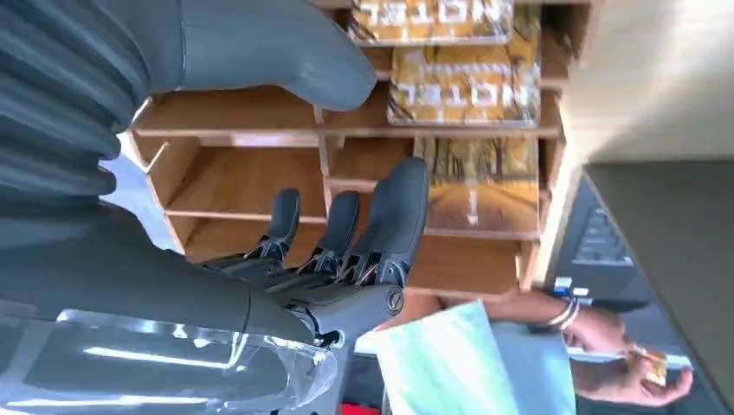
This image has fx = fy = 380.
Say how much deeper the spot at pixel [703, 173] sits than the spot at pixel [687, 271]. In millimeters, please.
85 mm.
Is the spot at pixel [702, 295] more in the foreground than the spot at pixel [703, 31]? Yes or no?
Yes.
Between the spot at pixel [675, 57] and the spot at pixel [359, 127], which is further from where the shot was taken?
The spot at pixel [675, 57].
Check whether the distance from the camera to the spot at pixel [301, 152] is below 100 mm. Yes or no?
No.
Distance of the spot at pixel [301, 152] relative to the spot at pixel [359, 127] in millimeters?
75 mm.
